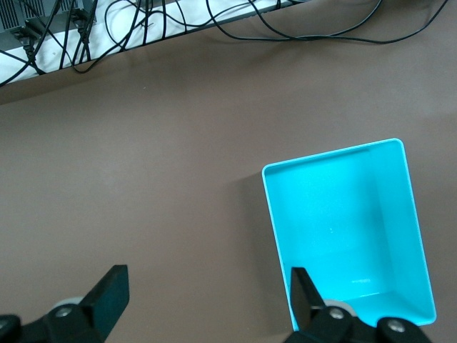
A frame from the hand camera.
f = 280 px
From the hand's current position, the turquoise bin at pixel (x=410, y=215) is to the right.
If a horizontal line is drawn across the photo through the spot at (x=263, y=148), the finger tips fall below it.
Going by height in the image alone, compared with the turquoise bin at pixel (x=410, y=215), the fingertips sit lower.
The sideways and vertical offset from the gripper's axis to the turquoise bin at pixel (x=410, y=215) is 32.2 cm to the right and 4.9 cm down.
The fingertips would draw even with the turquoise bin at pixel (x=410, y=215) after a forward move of 29.8 cm.
